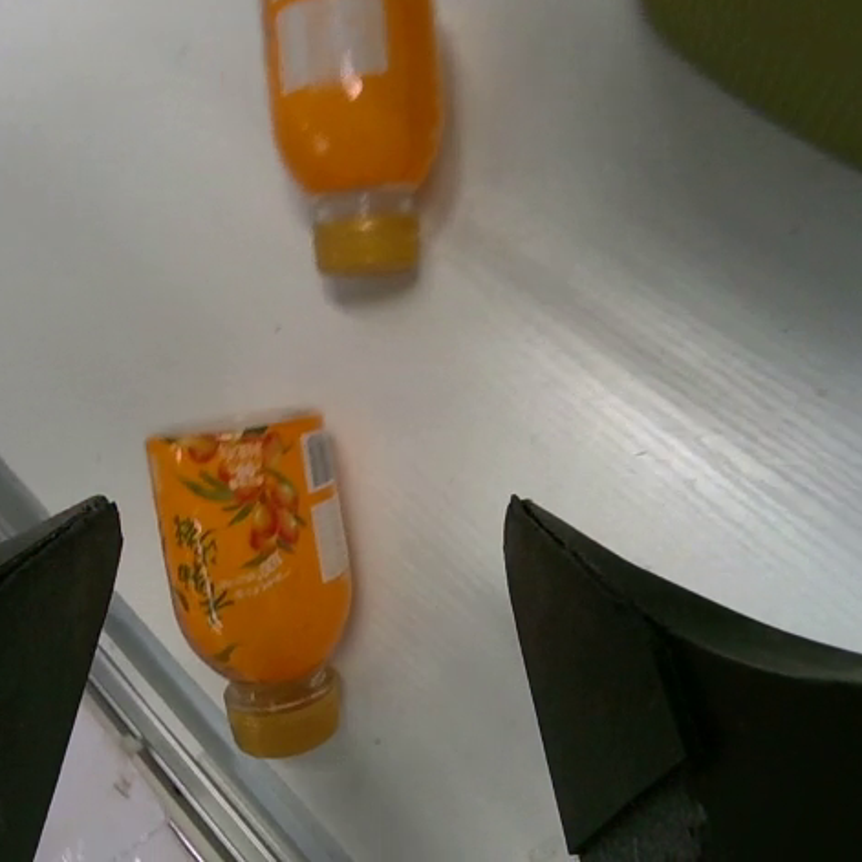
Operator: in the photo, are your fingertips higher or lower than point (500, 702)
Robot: higher
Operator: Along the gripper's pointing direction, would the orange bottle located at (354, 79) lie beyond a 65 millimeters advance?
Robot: yes
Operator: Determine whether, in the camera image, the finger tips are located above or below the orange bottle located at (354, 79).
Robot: below
